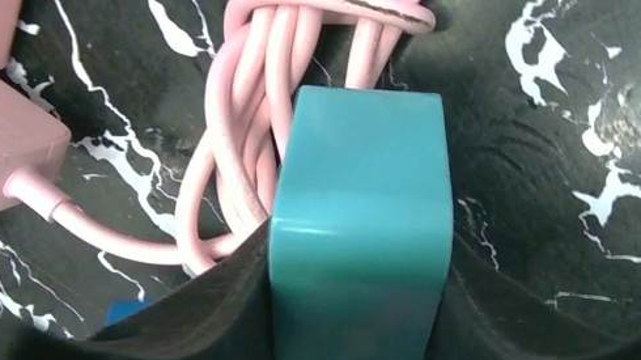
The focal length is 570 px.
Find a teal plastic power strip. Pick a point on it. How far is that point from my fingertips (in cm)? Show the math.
Where the fingertips would meet: pixel (352, 225), depth ≈ 14.9 cm
Teal plastic power strip: pixel (360, 225), depth ≈ 10.0 cm
Forward = object depth - fingertip depth = 10.0 - 14.9 = -4.9 cm
Right of the fingertips ≈ 0.2 cm
Down from the fingertips ≈ -0.6 cm
Distance = √(forward² + right² + down²) = √((-4.9)² + 0.2² + (-0.6)²) = 4.9 cm
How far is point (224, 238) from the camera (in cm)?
20.3
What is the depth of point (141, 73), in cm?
21.2
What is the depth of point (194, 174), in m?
0.192
